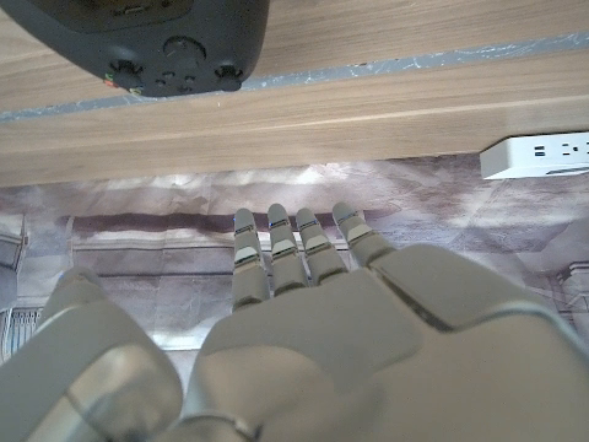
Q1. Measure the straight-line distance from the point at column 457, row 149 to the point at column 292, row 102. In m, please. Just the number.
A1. 0.323

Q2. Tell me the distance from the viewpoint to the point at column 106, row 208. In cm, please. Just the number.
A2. 54.8

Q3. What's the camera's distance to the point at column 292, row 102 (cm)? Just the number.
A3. 31.5

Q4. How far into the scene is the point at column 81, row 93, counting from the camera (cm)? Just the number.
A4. 26.9

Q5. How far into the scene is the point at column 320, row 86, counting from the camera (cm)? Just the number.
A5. 28.7

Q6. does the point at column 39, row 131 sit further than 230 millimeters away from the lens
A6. Yes.

